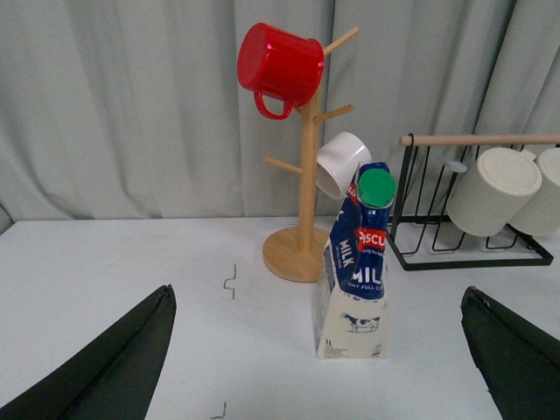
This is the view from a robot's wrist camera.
1. Quick one: depth of point column 212, row 94, in meters? Use a full sentence.
The photo places point column 212, row 94 at a depth of 0.480 meters.
2. Point to the milk.
column 358, row 272
3. Depth estimate for point column 480, row 314, please. Measure in meters. Use a full sentence.
The camera sees point column 480, row 314 at a depth of 0.091 meters.
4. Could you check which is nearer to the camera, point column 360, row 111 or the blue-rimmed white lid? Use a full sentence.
I can't tell, because I don't see any blue-rimmed white lid.
